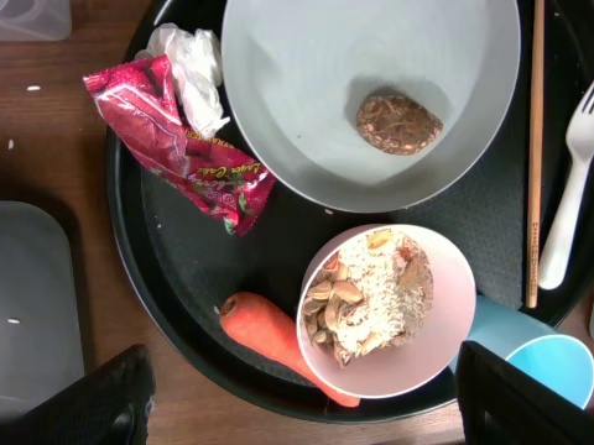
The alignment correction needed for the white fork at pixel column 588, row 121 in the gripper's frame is 204 mm right and 10 mm up.
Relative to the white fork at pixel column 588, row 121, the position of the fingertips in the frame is lower.
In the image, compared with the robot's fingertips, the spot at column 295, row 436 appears lower.
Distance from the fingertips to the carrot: 162 mm.
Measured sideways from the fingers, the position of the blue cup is 167 mm right.
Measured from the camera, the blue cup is 271 mm away.
